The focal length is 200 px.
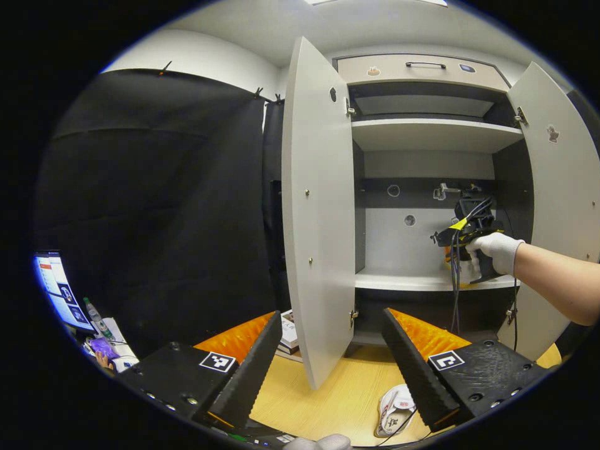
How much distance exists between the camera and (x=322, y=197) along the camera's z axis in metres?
0.286

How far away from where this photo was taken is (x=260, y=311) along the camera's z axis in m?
1.018

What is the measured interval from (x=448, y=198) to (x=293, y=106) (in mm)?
602

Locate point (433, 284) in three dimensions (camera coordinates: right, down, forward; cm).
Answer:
(28.8, 15.3, 35.0)

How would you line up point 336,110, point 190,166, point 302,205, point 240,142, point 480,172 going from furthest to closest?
point 240,142, point 190,166, point 480,172, point 336,110, point 302,205

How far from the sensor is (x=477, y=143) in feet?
1.191

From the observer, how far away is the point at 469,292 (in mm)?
477

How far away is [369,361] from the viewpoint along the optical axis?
0.445 meters

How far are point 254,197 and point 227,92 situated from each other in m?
0.695

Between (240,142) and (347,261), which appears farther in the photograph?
(240,142)

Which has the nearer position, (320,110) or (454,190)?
(320,110)

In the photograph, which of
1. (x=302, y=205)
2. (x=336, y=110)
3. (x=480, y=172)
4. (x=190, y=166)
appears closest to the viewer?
(x=302, y=205)

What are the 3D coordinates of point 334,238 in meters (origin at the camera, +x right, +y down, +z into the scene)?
(0.056, 0.026, 0.328)

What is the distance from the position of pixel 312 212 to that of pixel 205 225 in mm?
714

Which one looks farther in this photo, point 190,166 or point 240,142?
point 240,142

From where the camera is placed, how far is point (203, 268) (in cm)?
80.7

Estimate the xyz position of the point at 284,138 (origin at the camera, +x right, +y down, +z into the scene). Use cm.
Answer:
(-2.2, -11.4, 21.4)

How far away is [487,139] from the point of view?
1.020 feet

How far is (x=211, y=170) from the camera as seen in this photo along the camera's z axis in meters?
0.828

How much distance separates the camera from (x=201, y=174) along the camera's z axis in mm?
791

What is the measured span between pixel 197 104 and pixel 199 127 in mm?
146

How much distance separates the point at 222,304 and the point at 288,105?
958 mm

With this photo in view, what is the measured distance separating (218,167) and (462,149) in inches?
39.36
